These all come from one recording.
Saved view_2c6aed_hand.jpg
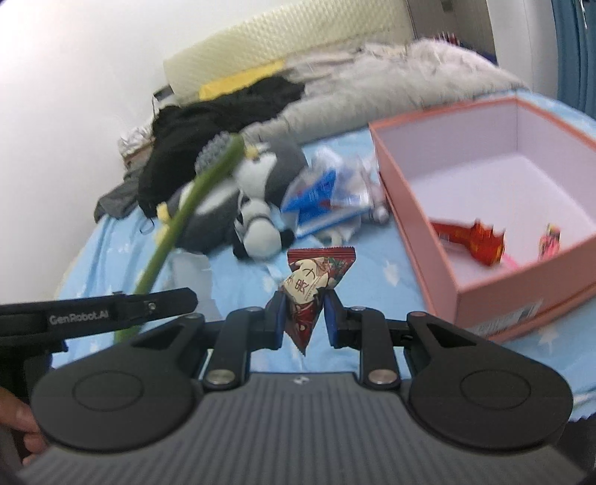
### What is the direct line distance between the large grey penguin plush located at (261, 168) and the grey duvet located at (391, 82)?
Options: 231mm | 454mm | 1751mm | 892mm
454mm

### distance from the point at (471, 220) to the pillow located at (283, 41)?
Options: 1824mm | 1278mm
1824mm

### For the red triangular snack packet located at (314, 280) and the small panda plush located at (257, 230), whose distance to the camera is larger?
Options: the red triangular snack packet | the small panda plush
the small panda plush

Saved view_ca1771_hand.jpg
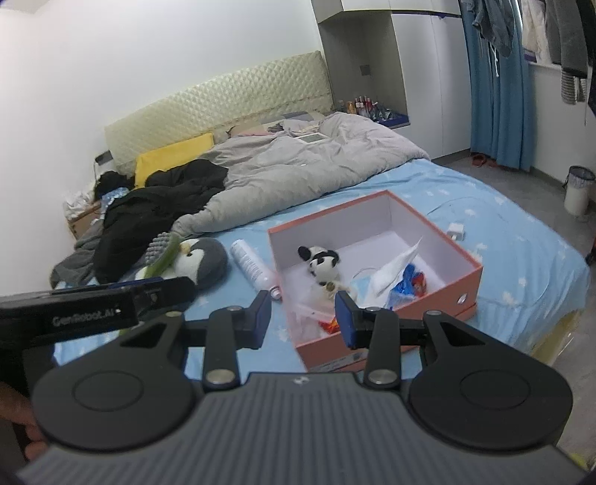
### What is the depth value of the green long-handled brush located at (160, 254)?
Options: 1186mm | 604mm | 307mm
604mm

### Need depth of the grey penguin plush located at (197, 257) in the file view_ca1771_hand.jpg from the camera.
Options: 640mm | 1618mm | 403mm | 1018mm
640mm

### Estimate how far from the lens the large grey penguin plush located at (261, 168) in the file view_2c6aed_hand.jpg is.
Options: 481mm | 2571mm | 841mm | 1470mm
481mm

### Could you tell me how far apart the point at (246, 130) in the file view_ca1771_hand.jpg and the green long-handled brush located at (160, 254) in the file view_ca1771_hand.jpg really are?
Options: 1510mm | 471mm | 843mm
1510mm

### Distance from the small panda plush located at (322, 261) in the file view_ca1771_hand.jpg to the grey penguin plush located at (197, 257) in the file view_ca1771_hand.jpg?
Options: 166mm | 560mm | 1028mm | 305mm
305mm

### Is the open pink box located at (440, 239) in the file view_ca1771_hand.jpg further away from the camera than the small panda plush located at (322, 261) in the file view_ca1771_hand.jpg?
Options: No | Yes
No

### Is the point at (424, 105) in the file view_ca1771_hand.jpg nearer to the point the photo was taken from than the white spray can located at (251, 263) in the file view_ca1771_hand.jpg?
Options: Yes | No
No

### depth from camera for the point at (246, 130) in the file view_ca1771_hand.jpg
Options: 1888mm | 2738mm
1888mm

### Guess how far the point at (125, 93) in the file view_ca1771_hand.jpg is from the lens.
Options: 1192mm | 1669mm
1669mm

